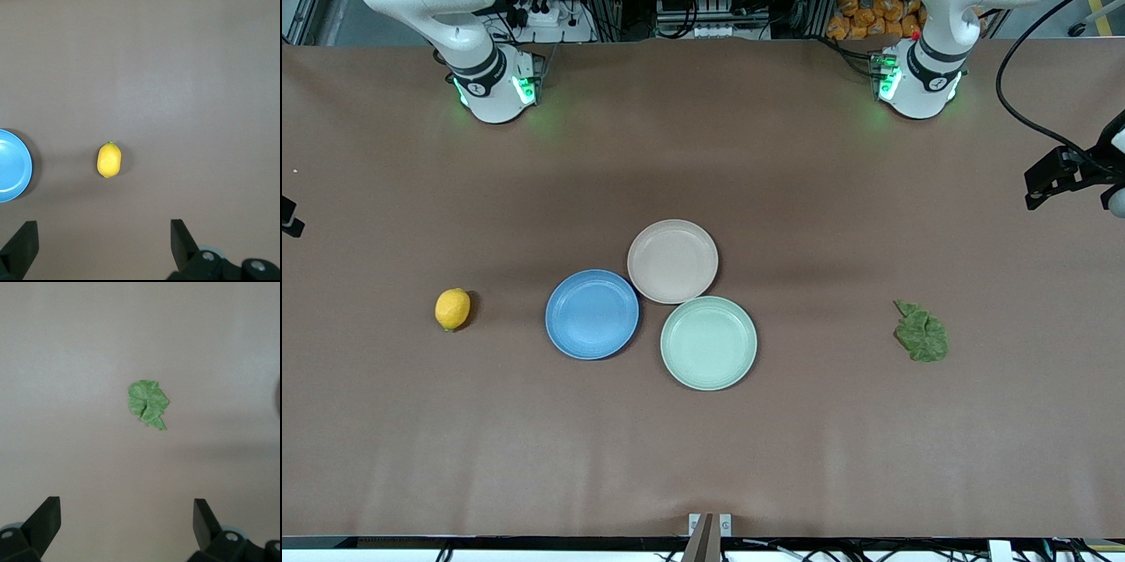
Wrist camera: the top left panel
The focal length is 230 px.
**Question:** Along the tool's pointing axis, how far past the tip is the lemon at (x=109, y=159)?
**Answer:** 38.5 cm

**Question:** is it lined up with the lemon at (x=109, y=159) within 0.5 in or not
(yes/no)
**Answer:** no

